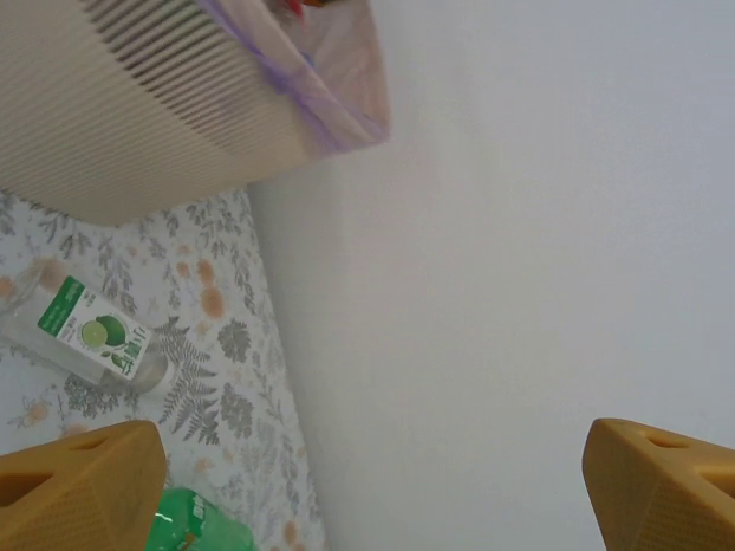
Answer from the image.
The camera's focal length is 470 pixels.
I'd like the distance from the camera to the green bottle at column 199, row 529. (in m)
approximately 0.42 meters

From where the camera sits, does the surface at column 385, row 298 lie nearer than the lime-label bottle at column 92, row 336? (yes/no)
no

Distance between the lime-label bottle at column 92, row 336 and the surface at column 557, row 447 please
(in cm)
approximately 56 centimeters

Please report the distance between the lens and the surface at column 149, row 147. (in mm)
approximately 344 millimeters

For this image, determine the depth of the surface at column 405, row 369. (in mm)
approximately 691 millimeters

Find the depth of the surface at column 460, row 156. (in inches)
approximately 26 inches

